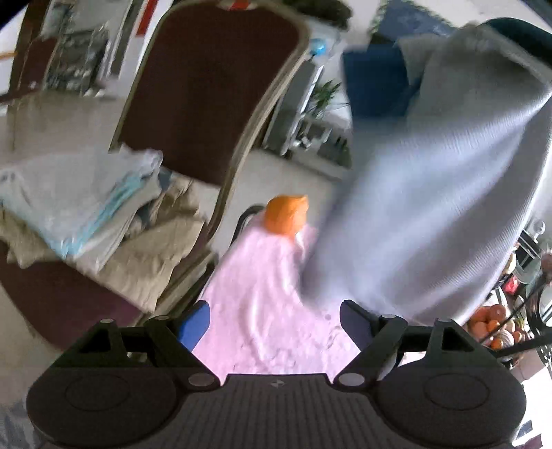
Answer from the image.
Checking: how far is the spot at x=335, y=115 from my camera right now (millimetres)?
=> 2064
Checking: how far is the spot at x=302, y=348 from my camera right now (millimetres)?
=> 354
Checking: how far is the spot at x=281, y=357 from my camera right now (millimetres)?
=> 333
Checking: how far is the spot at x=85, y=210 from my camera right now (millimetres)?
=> 243
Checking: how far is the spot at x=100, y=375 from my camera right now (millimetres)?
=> 51
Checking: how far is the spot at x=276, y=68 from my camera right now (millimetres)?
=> 384
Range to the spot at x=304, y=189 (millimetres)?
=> 1845
